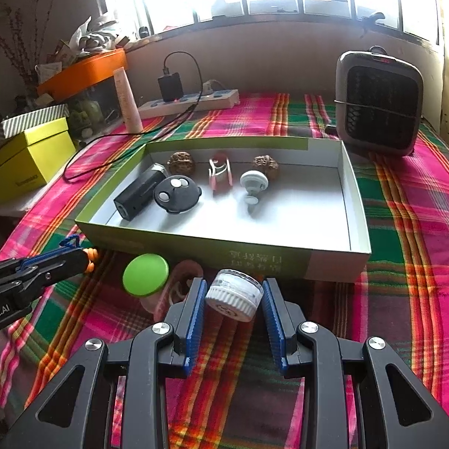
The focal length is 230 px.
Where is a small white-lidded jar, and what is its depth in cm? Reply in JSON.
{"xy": [234, 299], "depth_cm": 10.3}
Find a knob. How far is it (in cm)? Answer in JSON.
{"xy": [254, 184], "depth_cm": 20.3}
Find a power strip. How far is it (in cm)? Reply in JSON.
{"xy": [218, 101], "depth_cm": 41.1}
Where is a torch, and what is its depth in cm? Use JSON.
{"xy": [139, 194], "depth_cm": 21.5}
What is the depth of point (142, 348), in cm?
6.6
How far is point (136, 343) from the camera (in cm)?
6.8
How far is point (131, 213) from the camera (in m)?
0.212
